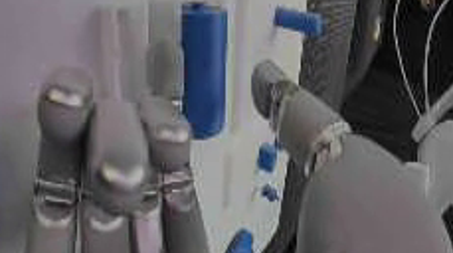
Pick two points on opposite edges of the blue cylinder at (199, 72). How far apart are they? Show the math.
Real size ~ 2.2 cm
Endpoints: (184, 72), (224, 72)
Apparent size = 224 - 184 = 40 px
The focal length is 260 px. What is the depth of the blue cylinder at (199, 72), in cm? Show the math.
Depth = focal length * real size / apparent size = 260 * 2.2 / 40 = 14.3 cm
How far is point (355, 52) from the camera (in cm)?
123.4
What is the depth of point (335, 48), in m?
0.49
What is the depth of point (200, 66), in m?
0.14
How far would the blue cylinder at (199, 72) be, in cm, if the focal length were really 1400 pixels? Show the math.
Depth = focal length * real size / apparent size = 1400 * 2.2 / 40 = 77.0 cm
